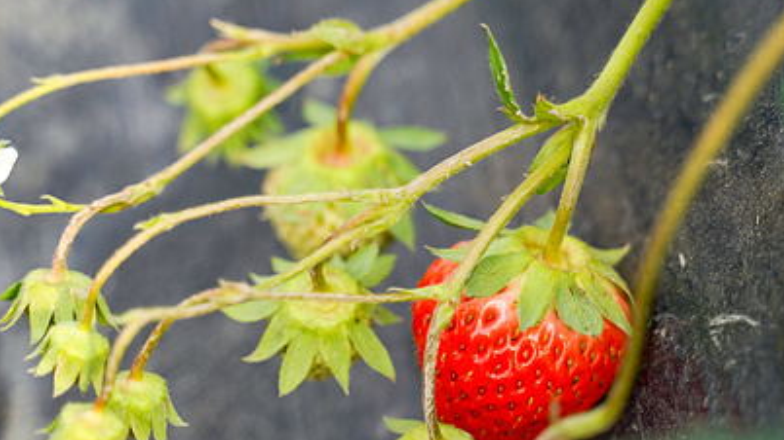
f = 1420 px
the ripe red strawberry at <525, 339> distance from viewpoint: 23.8 centimeters
camera range to the small green leaflet at <502, 80>: 21.6 centimeters
excess range of the spot at <562, 63> relative to the spot at <588, 324>: 6.6 centimeters
more remote of the spot at <340, 154> and the green strawberry calyx at <547, 277>: the spot at <340, 154>
camera-to-spot at <459, 403> distance: 24.5 centimeters
